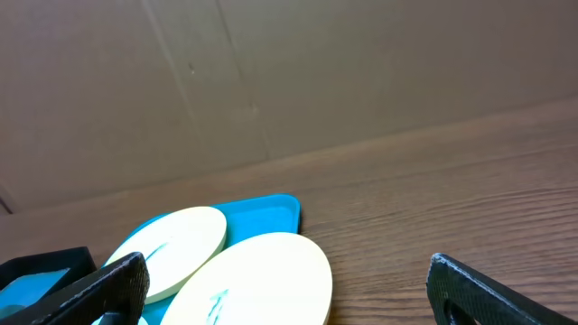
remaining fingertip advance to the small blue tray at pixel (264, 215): 30.8 centimetres
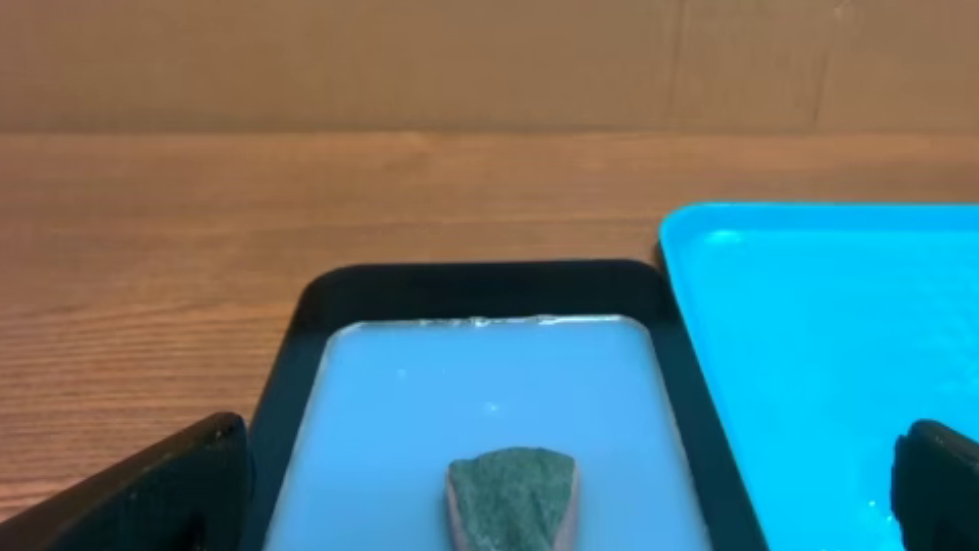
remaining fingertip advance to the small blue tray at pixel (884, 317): 25.5 centimetres
